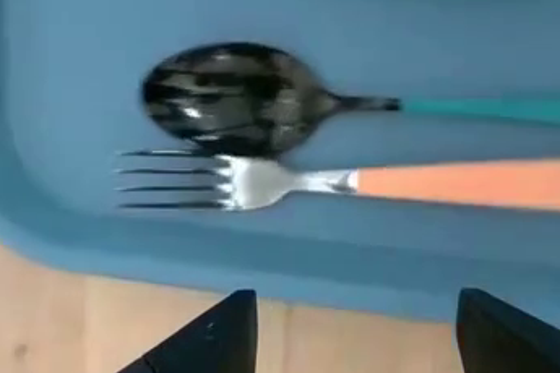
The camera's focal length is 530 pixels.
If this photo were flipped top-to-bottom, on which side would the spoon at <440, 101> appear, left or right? right
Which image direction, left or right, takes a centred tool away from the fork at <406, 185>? left
